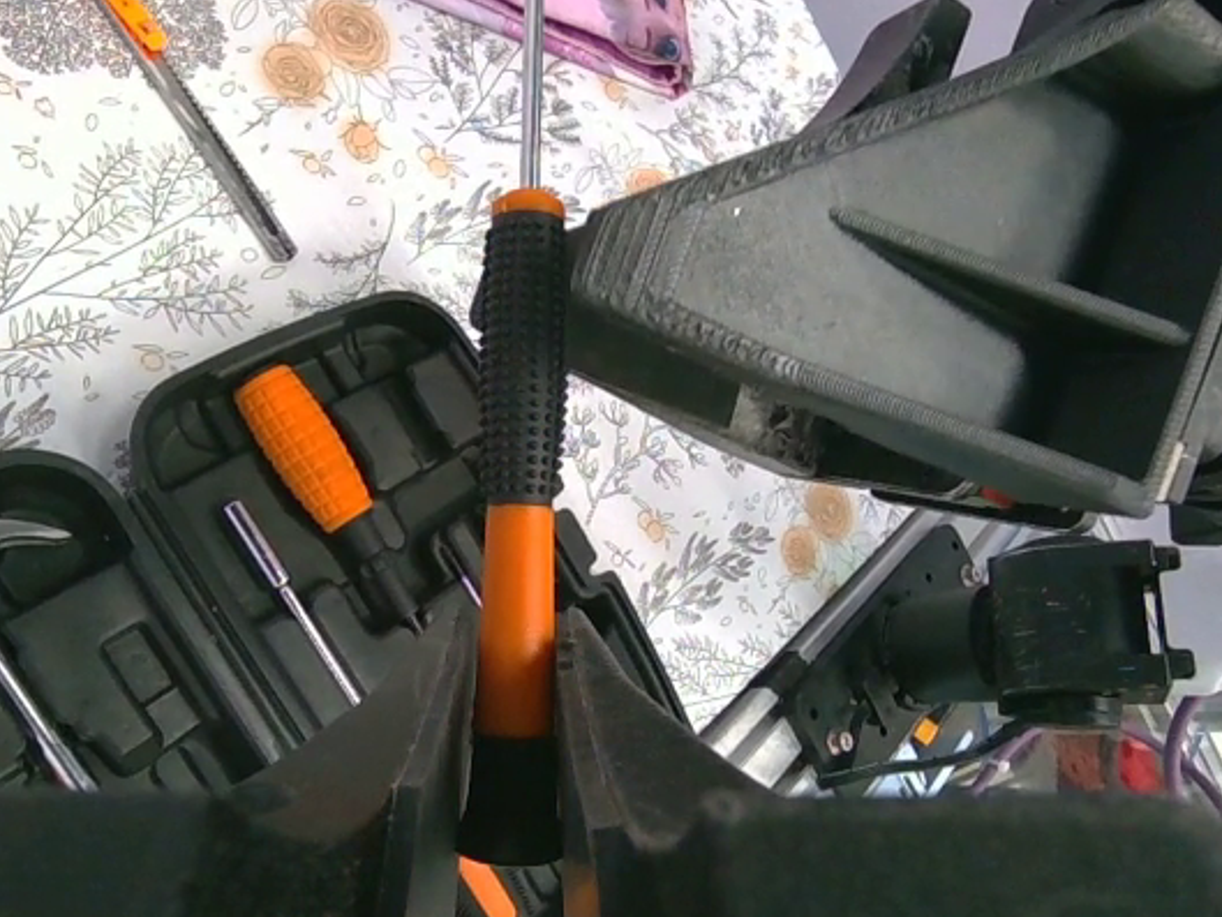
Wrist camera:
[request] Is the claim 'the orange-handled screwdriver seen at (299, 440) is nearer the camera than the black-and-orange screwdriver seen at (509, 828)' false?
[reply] Yes.
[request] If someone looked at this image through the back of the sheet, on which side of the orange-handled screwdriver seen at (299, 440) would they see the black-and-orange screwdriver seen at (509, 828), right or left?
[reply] Left.
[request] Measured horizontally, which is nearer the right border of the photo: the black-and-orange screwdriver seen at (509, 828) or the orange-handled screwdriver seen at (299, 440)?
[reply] The black-and-orange screwdriver.
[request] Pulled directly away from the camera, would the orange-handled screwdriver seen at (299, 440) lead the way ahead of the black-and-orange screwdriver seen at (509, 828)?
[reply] Yes.
